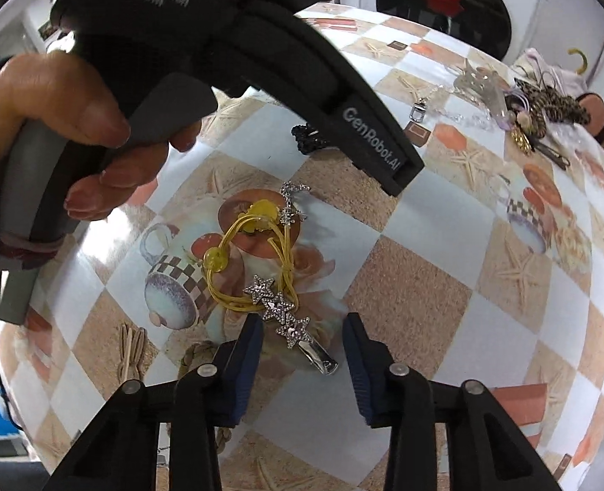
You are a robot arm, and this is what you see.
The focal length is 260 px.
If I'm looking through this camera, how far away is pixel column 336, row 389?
Close to 11.4 centimetres.
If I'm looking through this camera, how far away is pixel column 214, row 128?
Close to 18.9 centimetres.
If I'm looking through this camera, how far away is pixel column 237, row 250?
Close to 14.6 centimetres.
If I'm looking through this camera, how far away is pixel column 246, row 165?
Close to 17.1 centimetres.
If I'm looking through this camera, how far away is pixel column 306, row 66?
Close to 5.2 centimetres.
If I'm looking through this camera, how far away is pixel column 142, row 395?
Close to 5.6 centimetres.
